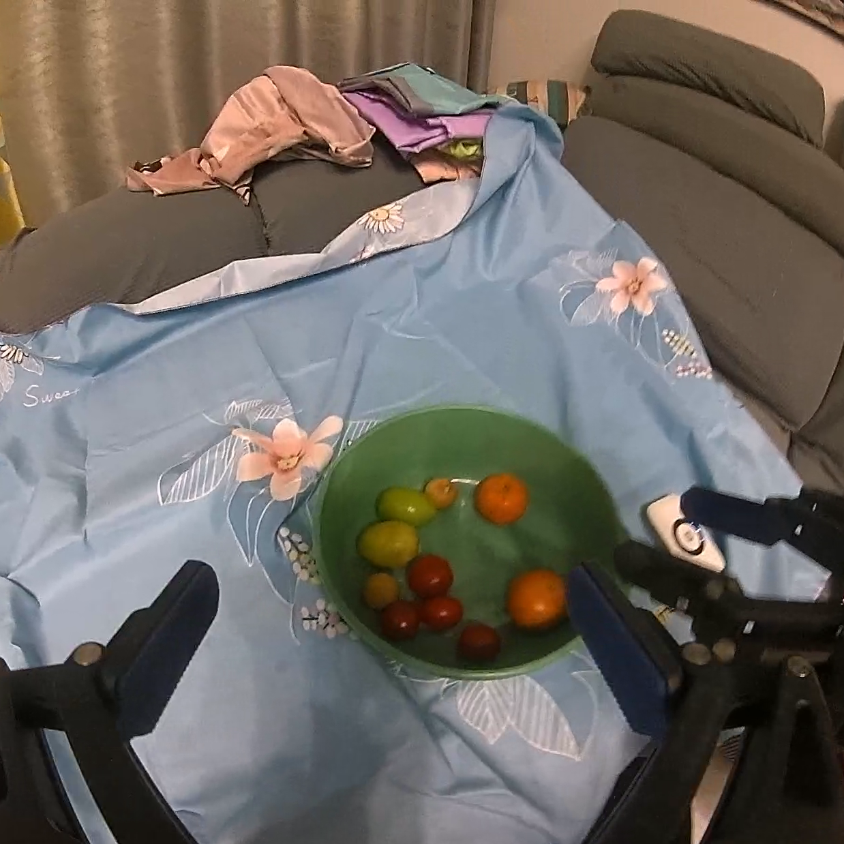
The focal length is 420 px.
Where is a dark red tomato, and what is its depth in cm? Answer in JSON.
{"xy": [428, 573], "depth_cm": 29.0}
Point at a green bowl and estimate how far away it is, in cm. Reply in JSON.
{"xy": [568, 524], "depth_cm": 31.4}
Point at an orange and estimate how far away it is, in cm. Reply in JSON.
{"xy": [538, 592], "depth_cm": 26.4}
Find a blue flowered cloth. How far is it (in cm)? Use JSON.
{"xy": [110, 447], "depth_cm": 38.1}
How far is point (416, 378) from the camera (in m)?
0.460
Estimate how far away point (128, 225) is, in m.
0.434
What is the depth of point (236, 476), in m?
0.340
